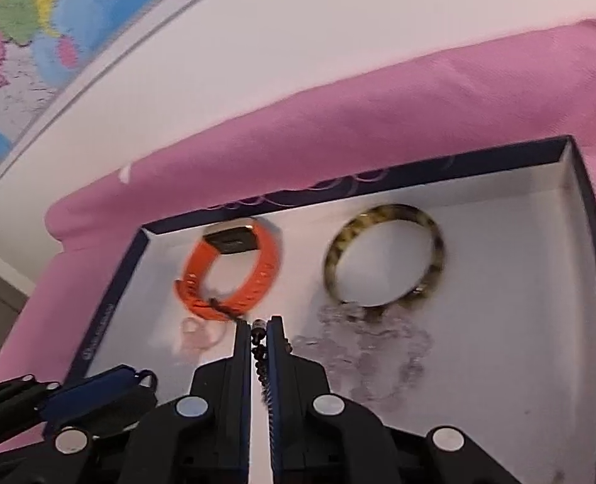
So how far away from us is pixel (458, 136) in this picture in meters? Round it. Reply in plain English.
About 0.21 m.
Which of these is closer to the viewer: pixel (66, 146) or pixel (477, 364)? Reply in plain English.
I'd say pixel (477, 364).
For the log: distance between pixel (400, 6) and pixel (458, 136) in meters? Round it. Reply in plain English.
0.08 m or so.
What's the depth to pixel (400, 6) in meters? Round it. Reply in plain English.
I'd say 0.18 m.
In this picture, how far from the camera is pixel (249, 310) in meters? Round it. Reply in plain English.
I'd say 0.21 m.
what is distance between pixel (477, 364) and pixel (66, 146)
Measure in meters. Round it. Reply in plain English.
0.46 m
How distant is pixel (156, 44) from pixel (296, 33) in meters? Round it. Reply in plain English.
That's roughly 0.11 m.
